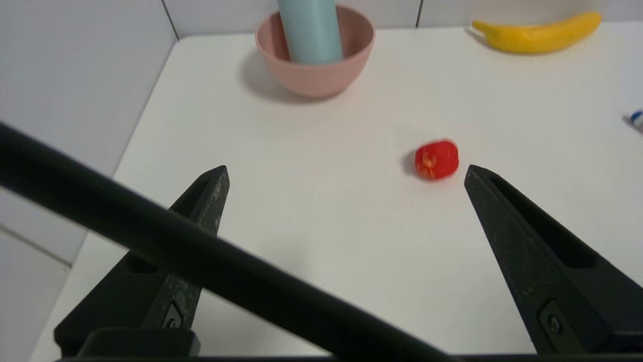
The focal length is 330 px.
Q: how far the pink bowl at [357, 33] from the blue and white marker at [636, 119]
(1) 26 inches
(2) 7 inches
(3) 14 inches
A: (3)
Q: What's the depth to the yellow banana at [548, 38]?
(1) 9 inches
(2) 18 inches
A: (2)
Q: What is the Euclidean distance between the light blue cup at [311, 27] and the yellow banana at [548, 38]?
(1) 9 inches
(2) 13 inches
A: (2)
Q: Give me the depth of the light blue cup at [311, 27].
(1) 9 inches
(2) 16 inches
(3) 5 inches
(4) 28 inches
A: (2)
